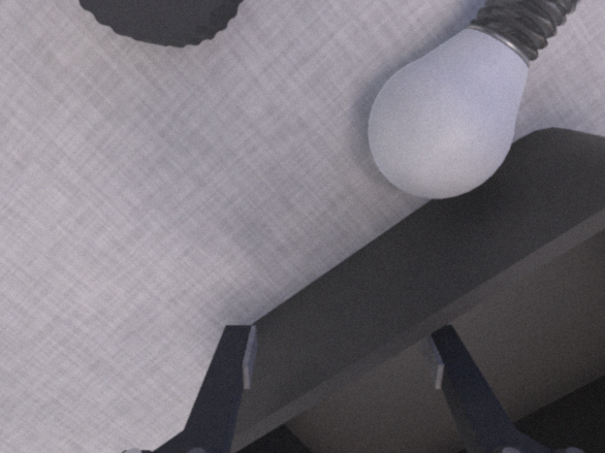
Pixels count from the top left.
[request] For this image, determine the depth of the bin located at (517, 337). Roughly is fine.
[reply] 20 centimetres
[request] What's the range from the camera to the bulb located at (466, 94)? Roughly is fine.
[reply] 13 centimetres
[request] Tell me how far it is between the bin located at (517, 337) and the bulb located at (466, 94). Roughly is fine.
[reply] 14 centimetres
[request] Can you tell how far the surface at (565, 84) is from the camera? Roughly is fine.
[reply] 17 centimetres
[request] Let me know whether the surface at (570, 117) is farther from the camera than 10 centimetres. Reply YES or NO.
[reply] YES
[request] Calculate the distance from the surface at (379, 215) to the surface at (570, 117). Roughly is fine.
[reply] 9 centimetres
[request] Length of the straight line joining the surface at (230, 157) and the surface at (338, 191)? Roughly is fine.
[reply] 5 centimetres
[request] distance from camera to the surface at (230, 157)? Roughly is fine.
[reply] 18 centimetres
